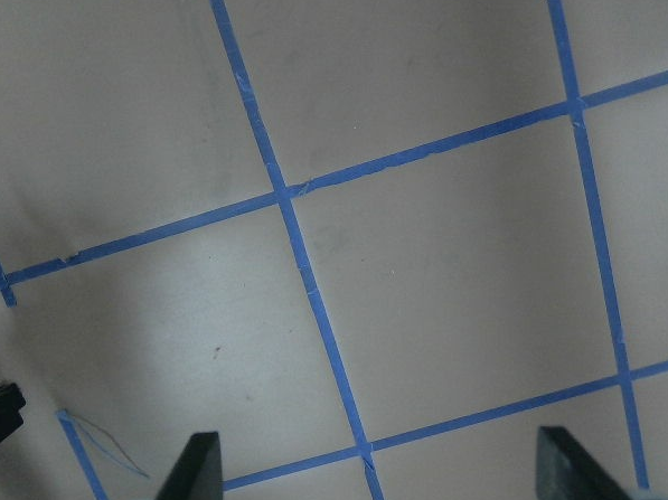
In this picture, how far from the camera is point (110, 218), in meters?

0.424 meters

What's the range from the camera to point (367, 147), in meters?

0.411 meters

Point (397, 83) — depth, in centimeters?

40.0 centimeters

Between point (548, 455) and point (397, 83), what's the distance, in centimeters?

32.1 centimeters

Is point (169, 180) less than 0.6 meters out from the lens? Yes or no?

Yes

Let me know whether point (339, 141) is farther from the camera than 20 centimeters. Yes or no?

Yes

